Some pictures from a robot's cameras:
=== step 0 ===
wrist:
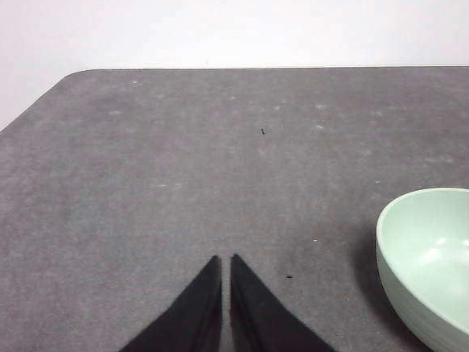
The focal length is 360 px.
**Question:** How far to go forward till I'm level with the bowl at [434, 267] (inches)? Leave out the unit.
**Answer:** 4.9

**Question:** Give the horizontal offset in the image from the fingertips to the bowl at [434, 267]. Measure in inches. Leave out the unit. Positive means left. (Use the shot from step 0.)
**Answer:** -5.9

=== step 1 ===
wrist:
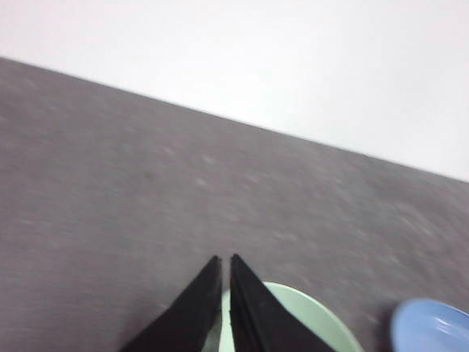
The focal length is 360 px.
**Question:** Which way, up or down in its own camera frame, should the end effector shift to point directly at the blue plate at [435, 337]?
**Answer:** down

